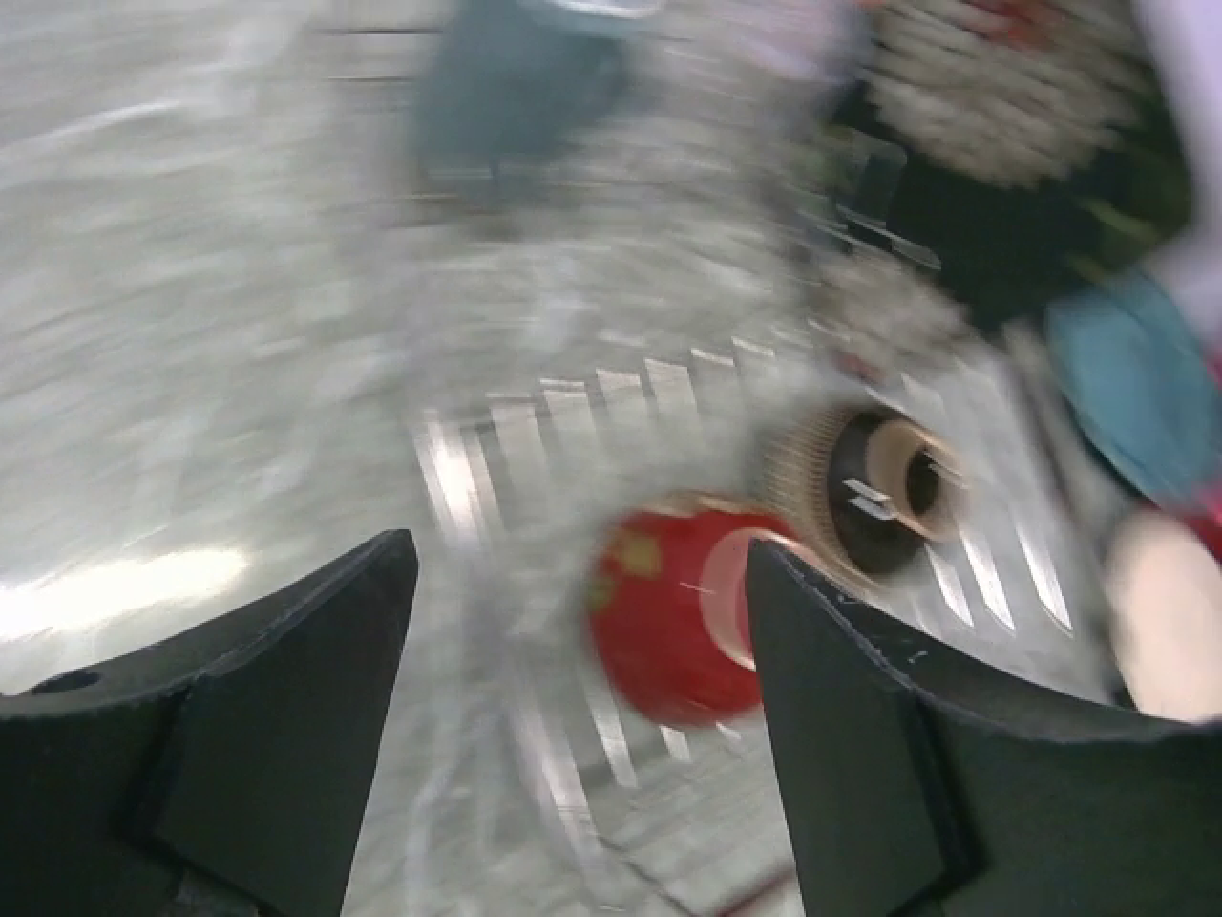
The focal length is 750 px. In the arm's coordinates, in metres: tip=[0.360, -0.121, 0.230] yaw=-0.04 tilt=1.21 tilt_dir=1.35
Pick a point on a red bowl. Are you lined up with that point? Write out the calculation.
Red bowl: at (669, 597)
Where the gripper would land, going straight down: (391, 624)
Offset right in the picture ≈ 0.094 m
Offset up in the picture ≈ 0.011 m
Picture right, in the arm's axes = (cos(yaw), sin(yaw)) = (cos(-0.04), sin(-0.04)) = (0.999, -0.040)
Picture up, in the arm's axes = (-sin(yaw), cos(yaw)) = (0.040, 0.999)
Move = offset right * picture right + offset up * picture up = 0.094 * (0.999, -0.040) + 0.011 * (0.040, 0.999) = (0.094, 0.007) m
New position = tip + move = (0.360, -0.121) + (0.094, 0.007) = (0.454, -0.114) m
Distance to move = sqrt(0.094^2 + 0.007^2) = 0.094 m
Lined up (within 0.02 m)? 0.094 >= 0.02, so no
